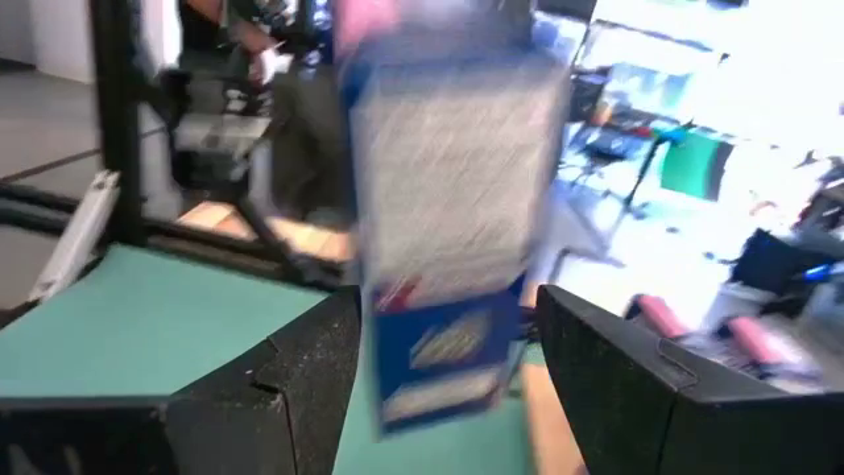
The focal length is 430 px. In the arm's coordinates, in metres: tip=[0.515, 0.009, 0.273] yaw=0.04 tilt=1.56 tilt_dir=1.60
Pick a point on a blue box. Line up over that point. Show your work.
Blue box: at (449, 223)
Where the gripper would land: (462, 306)
Offset right in the picture ≈ -0.009 m
Offset up in the picture ≈ -0.007 m, ignoring height (the point only appears above the landing spot because of the viewpoint)
Picture right, in the arm's axes = (cos(yaw), sin(yaw)) = (cos(0.04), sin(0.04)) = (0.999, 0.040)
Picture up, in the arm's axes = (-sin(yaw), cos(yaw)) = (-0.040, 0.999)
Move = offset right × picture right + offset up × picture up = -0.009 × (0.999, 0.040) + (-0.007) × (-0.040, 0.999) = (-0.009, -0.007) m
Target = tip + move = (0.515, 0.009) + (-0.009, -0.007) = (0.506, 0.002) m
Distance to move = √((-0.009)² + (-0.007)²) = 0.011 m
Lined up to begin with (within 0.02 m)? 0.011 < 0.02, so yes
